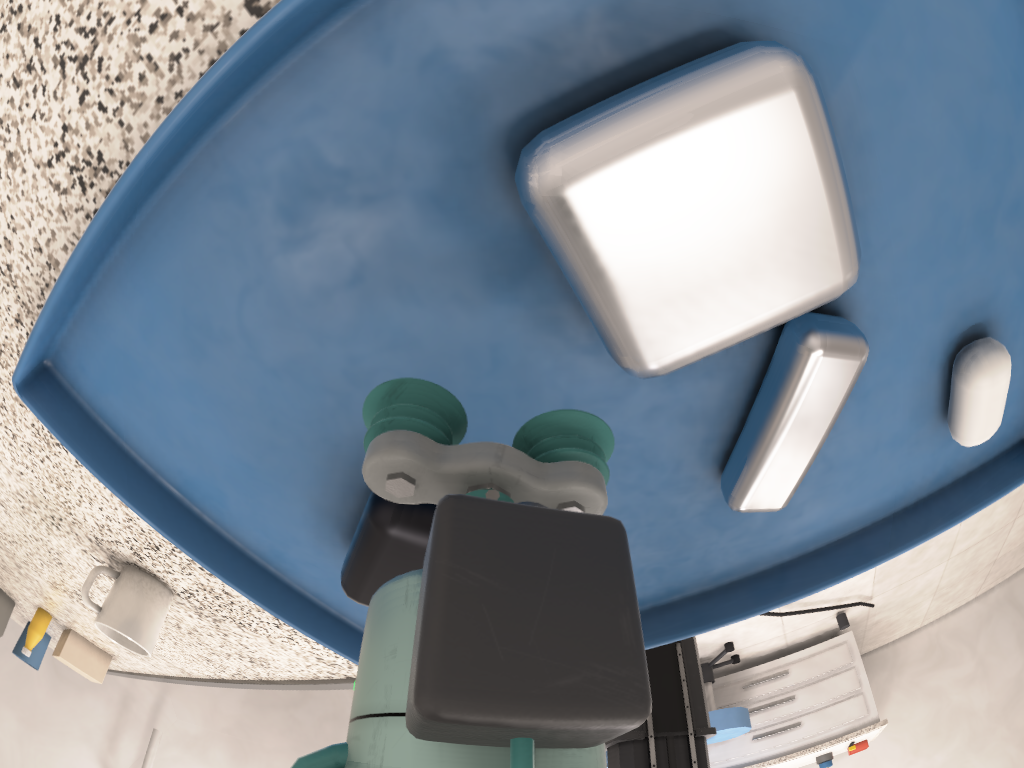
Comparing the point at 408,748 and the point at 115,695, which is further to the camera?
the point at 115,695

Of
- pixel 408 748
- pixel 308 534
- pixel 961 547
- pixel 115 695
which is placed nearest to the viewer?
pixel 408 748

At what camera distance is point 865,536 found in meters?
0.355

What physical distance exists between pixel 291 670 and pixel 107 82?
31.17 inches

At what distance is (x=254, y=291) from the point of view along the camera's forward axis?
0.793ft

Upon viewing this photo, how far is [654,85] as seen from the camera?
0.492 ft

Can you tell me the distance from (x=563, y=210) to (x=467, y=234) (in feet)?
0.225

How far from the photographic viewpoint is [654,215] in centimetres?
16.5

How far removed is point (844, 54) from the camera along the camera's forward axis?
0.509 ft

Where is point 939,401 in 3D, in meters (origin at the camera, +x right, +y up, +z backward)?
(0.318, -0.013, -0.272)

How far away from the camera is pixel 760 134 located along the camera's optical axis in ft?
0.469

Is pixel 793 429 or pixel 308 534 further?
pixel 308 534

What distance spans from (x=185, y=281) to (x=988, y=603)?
515.2 cm

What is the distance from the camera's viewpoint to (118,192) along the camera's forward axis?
6.50 inches

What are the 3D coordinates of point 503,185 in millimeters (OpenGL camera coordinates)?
(-4, 88, -208)

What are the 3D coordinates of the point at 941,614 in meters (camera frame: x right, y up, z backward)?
(3.585, -1.924, -2.709)

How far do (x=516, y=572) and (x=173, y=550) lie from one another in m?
0.555

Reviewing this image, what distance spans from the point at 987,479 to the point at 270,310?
591mm

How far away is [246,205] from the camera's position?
0.696 ft

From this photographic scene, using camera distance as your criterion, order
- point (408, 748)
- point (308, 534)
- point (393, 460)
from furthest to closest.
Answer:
point (308, 534), point (393, 460), point (408, 748)

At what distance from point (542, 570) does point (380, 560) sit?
0.874 feet

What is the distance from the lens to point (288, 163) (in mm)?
201

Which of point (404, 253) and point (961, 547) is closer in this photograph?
point (404, 253)
